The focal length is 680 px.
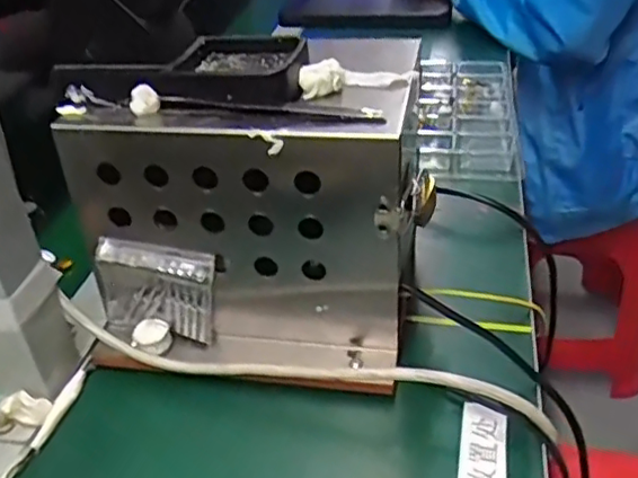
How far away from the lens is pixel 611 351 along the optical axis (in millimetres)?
1294

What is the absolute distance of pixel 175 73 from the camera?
15.27 inches

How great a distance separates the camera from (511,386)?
1.370ft

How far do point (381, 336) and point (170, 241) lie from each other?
146mm

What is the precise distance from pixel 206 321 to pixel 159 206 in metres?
0.084

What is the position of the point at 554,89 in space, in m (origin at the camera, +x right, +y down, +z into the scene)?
(0.326, -0.207, 0.937)

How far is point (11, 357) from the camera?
40.6 cm

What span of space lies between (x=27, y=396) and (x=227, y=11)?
1309mm

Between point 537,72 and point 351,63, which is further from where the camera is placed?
point 537,72

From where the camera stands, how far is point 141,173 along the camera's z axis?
391 millimetres

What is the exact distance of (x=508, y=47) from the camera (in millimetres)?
875

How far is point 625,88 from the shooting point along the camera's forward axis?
967 millimetres

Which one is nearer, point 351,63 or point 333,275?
point 333,275

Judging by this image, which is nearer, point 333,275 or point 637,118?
point 333,275

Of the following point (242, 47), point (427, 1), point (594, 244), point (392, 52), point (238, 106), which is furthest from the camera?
point (594, 244)

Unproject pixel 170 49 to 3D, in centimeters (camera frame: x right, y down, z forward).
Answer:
(-8.7, -11.1, 39.6)

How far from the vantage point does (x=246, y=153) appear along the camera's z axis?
37.0cm

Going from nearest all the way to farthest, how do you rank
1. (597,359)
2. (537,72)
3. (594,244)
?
(537,72) → (594,244) → (597,359)

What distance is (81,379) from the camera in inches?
17.09

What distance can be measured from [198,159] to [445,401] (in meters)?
0.211

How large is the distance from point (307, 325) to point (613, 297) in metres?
1.262

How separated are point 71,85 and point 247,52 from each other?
0.360 ft

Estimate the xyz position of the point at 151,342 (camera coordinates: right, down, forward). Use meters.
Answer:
(-0.107, 0.066, 0.431)
